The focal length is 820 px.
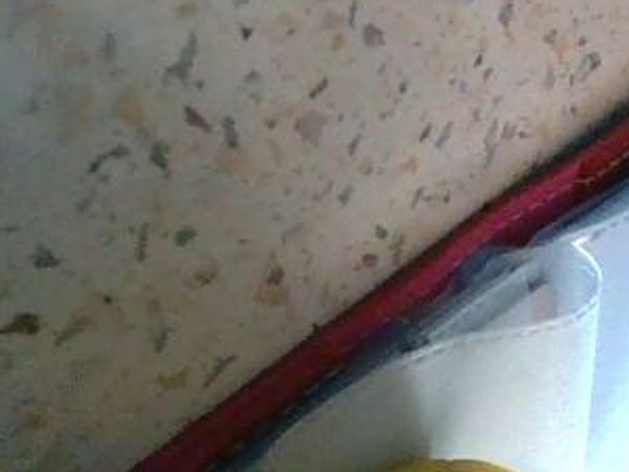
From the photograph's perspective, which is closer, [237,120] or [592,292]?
[237,120]

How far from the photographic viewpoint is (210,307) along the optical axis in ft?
0.236

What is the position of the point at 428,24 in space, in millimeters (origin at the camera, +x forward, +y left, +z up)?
(77, -11, 20)

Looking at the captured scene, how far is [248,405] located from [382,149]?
0.027m

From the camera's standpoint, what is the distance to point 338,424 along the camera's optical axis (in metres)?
0.081

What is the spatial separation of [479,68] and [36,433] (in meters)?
0.054

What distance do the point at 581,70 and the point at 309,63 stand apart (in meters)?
0.048

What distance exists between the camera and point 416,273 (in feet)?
0.294

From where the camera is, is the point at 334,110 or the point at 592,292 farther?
the point at 592,292

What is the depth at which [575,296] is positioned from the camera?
0.095 meters

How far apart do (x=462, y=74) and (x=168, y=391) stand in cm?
4.2

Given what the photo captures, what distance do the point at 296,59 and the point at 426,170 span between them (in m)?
0.024

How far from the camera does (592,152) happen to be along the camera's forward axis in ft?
0.354

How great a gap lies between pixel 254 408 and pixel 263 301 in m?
0.011

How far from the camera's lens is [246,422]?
0.259 feet

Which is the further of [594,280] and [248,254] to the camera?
[594,280]

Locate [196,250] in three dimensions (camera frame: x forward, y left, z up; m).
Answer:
(0.068, 0.009, -0.001)

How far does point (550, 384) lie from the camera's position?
3.89 inches

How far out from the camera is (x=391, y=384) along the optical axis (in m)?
0.082

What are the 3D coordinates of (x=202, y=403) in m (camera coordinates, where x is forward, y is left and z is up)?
(0.076, 0.010, -0.015)

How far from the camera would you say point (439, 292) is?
0.091 m
